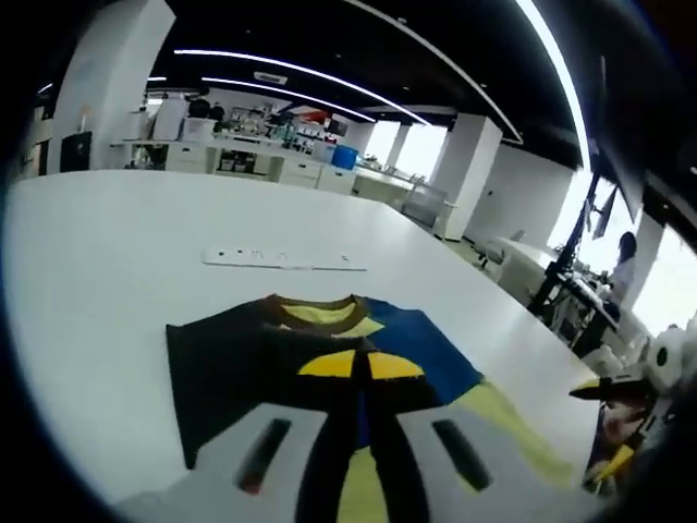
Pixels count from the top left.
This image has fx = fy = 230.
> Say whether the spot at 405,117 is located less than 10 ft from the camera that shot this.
Nope.
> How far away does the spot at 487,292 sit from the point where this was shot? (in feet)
Approx. 1.8 ft.
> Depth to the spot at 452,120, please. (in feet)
Approx. 15.0 ft.
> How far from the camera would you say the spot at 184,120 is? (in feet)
Approx. 4.4 ft.
